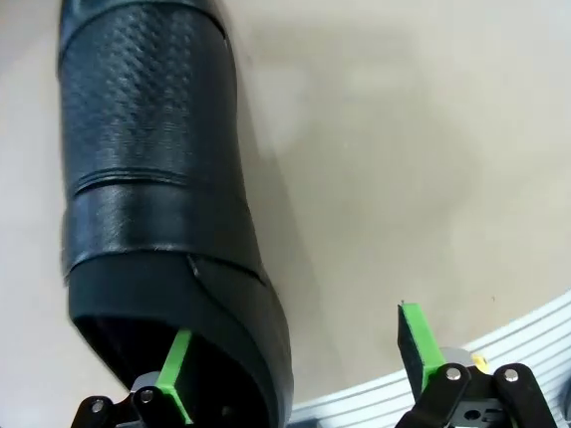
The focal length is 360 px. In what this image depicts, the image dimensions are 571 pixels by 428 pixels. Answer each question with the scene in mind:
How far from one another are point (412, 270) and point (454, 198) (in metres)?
0.05

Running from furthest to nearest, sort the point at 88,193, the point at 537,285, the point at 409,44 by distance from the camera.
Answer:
1. the point at 537,285
2. the point at 409,44
3. the point at 88,193

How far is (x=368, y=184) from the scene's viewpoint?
0.18 metres

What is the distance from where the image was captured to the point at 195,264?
0.10 metres

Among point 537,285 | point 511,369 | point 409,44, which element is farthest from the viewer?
point 537,285

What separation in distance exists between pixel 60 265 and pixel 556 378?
25.22 inches

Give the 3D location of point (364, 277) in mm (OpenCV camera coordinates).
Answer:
(44, 36, 199)

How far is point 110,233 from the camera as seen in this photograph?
3.94 inches

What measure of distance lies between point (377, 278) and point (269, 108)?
0.11m

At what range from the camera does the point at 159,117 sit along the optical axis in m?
0.11

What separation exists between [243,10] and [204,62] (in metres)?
0.05

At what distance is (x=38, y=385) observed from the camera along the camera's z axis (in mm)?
260

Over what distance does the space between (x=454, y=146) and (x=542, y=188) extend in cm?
6.6

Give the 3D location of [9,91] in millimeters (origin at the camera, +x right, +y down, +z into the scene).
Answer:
(-171, -77, 169)

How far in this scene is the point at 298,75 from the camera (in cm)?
16.4

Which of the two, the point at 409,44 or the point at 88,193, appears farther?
the point at 409,44

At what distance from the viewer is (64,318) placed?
0.22 meters

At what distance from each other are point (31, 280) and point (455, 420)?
0.879ft

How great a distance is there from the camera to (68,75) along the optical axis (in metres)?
0.12

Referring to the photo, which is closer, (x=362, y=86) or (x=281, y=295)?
(x=362, y=86)

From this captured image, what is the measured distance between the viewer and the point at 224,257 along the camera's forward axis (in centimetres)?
11.2

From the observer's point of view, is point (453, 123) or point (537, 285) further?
point (537, 285)

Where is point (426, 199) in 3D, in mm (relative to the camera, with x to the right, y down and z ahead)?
(74, -8, 181)
